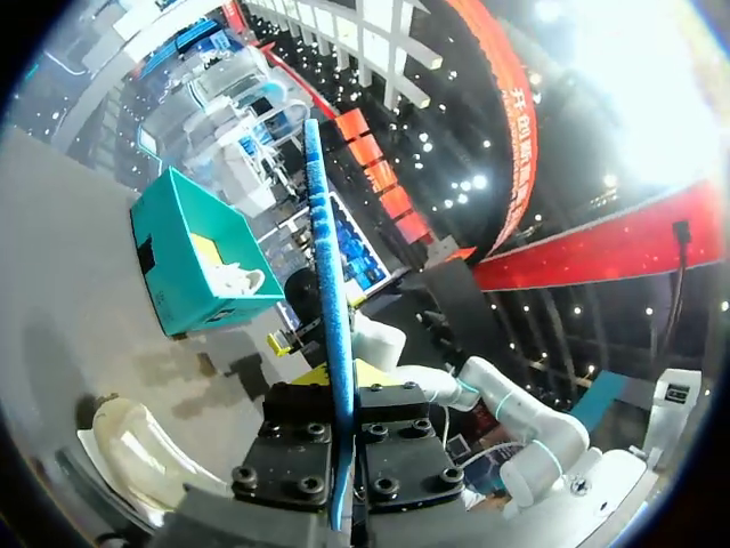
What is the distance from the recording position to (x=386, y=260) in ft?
20.591

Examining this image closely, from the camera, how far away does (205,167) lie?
3.776 m

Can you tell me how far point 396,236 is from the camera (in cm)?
627.6

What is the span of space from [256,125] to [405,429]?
19.720 feet

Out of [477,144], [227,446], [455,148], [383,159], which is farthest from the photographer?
[383,159]

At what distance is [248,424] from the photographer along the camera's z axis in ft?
1.230

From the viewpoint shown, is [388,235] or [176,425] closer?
[176,425]

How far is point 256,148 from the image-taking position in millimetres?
4506

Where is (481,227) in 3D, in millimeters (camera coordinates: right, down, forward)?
(2820, -1034, 4901)

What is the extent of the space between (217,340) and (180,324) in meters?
0.158

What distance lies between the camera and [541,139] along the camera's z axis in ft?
7.929

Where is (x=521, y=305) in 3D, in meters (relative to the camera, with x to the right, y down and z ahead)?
(3.833, 0.746, 4.661)

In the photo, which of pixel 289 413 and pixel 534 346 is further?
pixel 534 346

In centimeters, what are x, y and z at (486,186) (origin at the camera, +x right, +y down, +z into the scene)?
(262.4, -176.4, 419.2)

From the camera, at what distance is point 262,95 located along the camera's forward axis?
4297mm

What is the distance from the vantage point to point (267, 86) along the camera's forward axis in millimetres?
4147

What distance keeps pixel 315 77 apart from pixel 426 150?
4567 mm

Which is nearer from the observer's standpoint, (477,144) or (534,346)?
(477,144)

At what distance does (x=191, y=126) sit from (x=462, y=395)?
6225mm

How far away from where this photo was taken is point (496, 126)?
3108 millimetres

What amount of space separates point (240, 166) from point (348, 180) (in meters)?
2.950

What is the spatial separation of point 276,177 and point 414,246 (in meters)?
4.023

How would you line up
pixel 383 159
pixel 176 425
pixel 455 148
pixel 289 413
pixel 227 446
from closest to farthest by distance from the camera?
1. pixel 289 413
2. pixel 176 425
3. pixel 227 446
4. pixel 455 148
5. pixel 383 159
